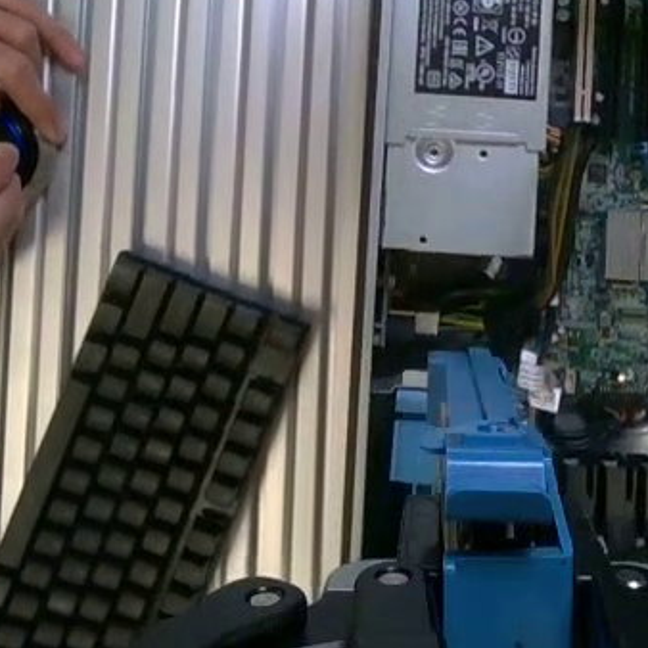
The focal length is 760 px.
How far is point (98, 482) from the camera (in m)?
0.431
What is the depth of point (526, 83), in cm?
31.3
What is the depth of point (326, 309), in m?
0.472
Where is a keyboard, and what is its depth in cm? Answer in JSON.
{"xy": [138, 478], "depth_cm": 43.0}
